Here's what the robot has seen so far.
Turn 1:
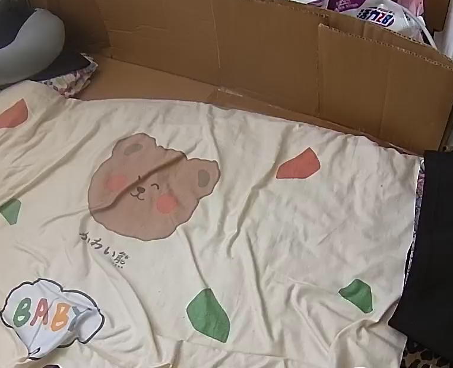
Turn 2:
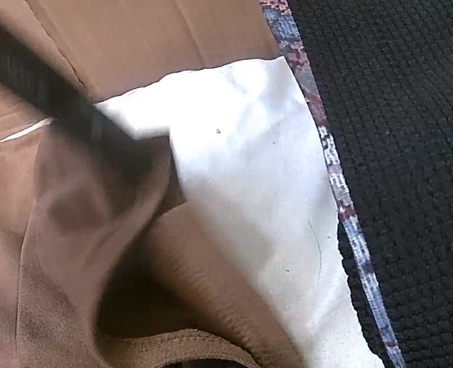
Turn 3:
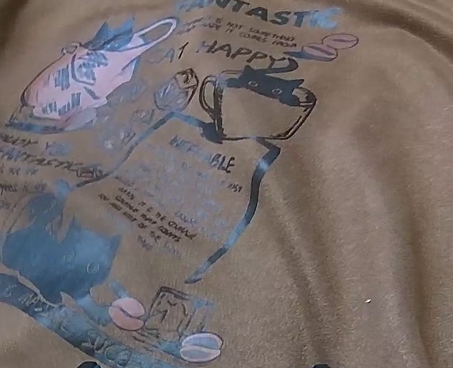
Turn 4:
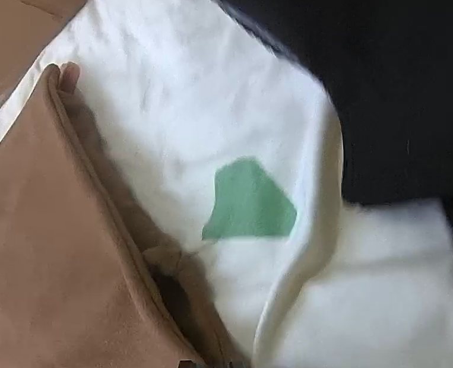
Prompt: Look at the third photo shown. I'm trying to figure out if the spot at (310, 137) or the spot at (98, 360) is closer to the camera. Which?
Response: The spot at (98, 360) is closer.

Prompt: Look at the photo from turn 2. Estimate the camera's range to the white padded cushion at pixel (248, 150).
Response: The depth is 263 millimeters.

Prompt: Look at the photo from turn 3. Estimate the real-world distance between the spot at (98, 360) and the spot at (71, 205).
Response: Close to 93 millimeters.

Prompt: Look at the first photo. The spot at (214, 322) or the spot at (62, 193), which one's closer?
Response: The spot at (214, 322), by the look of it.

